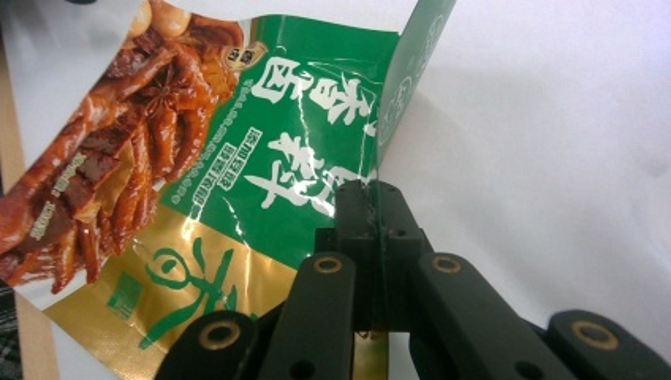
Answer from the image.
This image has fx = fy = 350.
I'm wondering how far the spot at pixel (212, 225) is from the spot at pixel (568, 136).
a) 22 mm
b) 42 mm
c) 77 mm
d) 143 mm
Answer: d
Find the depth of the spot at pixel (417, 141).
a) 524 mm
b) 278 mm
c) 147 mm
d) 987 mm
Answer: c
I'd like the distance from the camera to the spot at pixel (568, 136).
a) 91 mm
b) 134 mm
Answer: b
How far off is the spot at pixel (220, 125) from whoever took this picture?
a) 319 mm
b) 150 mm
c) 1444 mm
d) 678 mm
Answer: b
Estimate how far from the lens the spot at pixel (667, 197) is.
a) 1087 mm
b) 247 mm
c) 518 mm
d) 118 mm
Answer: d
